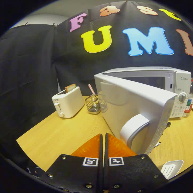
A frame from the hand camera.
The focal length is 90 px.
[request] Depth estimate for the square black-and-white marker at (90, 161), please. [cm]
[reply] 6 centimetres.
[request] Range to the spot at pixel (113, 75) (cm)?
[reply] 34 centimetres.
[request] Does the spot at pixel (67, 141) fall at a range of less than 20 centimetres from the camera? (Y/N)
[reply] N.
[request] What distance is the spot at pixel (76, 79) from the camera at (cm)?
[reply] 85 centimetres.
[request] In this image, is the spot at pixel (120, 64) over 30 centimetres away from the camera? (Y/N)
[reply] Y.
